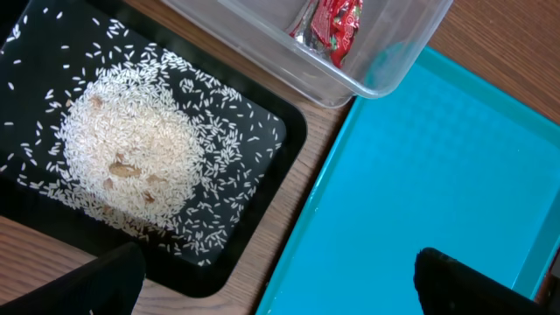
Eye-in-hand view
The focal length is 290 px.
the teal tray at (438, 179) L/R of the fingertips: right
the brown scrap at (121, 170) side relative to gripper (left/right): left
the black tray at (33, 210) left-right offset from the gripper axis: left by 20.7 cm
remaining stroke from the jaw tips to the brown scrap at (121, 170): 15.3 cm
the black tray at (33, 210) ahead of fingertips along the tool axis: 12.1 cm
